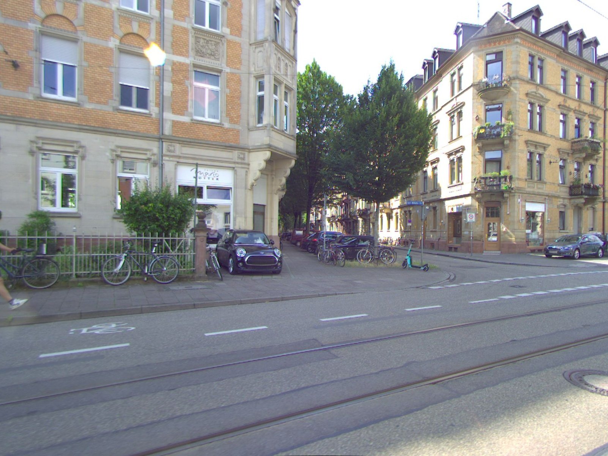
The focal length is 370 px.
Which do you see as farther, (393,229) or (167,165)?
(393,229)

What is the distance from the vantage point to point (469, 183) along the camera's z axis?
2793 centimetres

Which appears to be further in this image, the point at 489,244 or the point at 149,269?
the point at 489,244

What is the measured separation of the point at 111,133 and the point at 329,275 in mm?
10106

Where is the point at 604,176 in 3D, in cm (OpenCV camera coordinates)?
(2751, -454, 3279)

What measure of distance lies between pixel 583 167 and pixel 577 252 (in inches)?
439

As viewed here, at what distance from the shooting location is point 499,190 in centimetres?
2692

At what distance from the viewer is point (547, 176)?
28.6 metres

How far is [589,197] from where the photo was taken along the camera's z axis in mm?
30489

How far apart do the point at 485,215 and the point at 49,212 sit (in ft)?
87.3

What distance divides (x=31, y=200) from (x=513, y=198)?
2812 centimetres

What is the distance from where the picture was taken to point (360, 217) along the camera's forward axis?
62747 mm

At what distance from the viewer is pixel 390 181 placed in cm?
1634

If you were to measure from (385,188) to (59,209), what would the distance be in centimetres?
1297

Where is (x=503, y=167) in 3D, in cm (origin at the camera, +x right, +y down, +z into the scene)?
(1466, -432, 2678)

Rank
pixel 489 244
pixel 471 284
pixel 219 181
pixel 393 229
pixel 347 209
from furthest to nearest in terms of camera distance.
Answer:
pixel 347 209 > pixel 393 229 > pixel 489 244 > pixel 219 181 > pixel 471 284

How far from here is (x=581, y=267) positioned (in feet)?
52.7

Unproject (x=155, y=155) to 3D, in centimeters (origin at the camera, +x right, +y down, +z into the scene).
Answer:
(-608, -285, 1574)

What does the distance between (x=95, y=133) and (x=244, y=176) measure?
5978mm

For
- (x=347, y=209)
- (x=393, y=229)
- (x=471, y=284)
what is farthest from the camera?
(x=347, y=209)

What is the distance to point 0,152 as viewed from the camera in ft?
44.3

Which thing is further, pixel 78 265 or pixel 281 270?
pixel 281 270

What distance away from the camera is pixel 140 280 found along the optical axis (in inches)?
388
